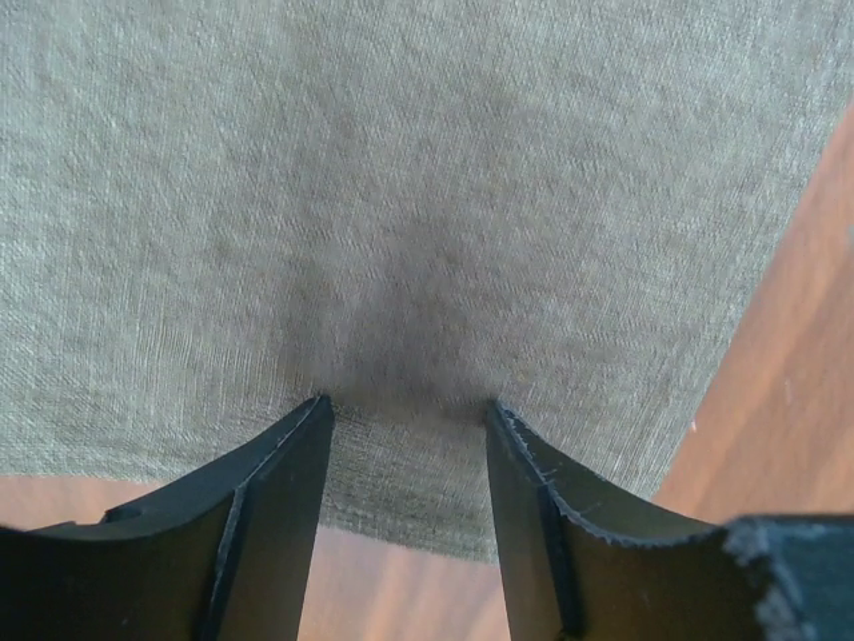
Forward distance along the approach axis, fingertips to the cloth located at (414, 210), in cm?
3.0

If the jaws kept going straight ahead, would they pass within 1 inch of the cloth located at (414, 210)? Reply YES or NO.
NO

